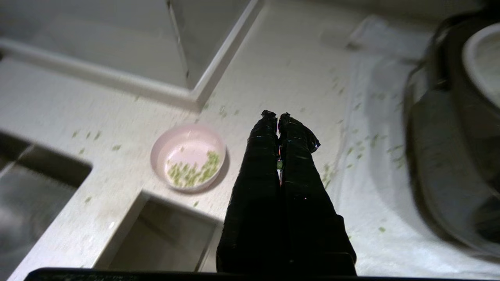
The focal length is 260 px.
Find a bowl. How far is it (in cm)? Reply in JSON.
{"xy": [188, 151], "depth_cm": 45.6}
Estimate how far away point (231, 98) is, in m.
0.532
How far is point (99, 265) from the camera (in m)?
0.384
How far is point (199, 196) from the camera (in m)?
0.431
